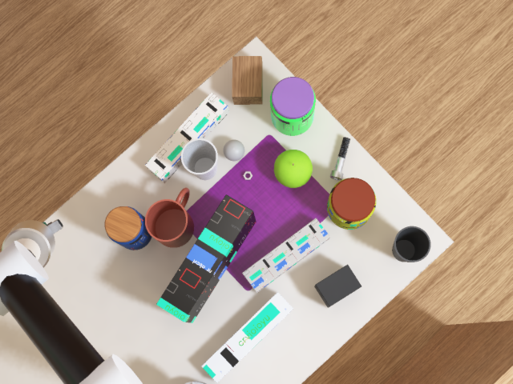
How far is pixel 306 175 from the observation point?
1581 mm

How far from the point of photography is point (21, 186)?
2.583 m

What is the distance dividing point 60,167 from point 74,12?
51.6cm

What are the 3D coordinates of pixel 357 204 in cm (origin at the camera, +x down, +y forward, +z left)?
(2.3, 151.8, -18.7)

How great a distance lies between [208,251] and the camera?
147.4cm

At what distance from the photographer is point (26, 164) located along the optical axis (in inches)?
102.17

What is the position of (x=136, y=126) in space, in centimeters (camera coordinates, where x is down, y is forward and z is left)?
(-20.9, 260.3, 37.9)

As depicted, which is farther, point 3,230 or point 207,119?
point 3,230

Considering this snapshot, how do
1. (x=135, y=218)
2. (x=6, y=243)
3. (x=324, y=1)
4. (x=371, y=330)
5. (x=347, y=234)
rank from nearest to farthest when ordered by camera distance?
(x=6, y=243), (x=135, y=218), (x=347, y=234), (x=371, y=330), (x=324, y=1)

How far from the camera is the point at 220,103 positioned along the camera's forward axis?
1.627 meters

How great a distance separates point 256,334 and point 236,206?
0.255 metres

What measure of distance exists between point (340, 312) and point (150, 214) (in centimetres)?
41.0

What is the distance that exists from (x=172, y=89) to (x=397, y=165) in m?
0.749

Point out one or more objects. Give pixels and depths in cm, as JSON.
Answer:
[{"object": "box", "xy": [247, 338], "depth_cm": 155.3}, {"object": "jar", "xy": [127, 228], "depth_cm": 150.0}]

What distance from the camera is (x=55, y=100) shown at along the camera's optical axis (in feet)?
8.622

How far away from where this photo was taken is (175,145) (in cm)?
161.6

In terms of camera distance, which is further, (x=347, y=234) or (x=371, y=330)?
(x=371, y=330)

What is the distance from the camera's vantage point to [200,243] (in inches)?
58.15
